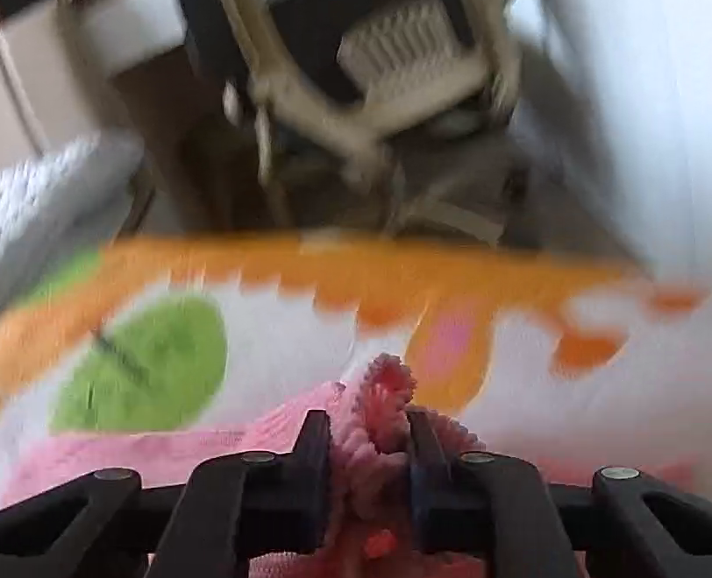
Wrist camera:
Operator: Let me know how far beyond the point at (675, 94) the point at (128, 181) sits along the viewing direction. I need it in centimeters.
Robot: 51.2 centimetres.
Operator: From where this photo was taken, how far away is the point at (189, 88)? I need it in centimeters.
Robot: 166.4 centimetres.
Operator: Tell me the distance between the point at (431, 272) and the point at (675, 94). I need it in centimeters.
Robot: 62.1 centimetres.
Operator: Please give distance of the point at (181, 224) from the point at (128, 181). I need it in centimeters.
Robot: 36.7 centimetres.
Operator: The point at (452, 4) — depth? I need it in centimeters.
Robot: 104.3 centimetres.
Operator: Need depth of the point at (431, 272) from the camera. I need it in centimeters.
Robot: 34.9 centimetres.
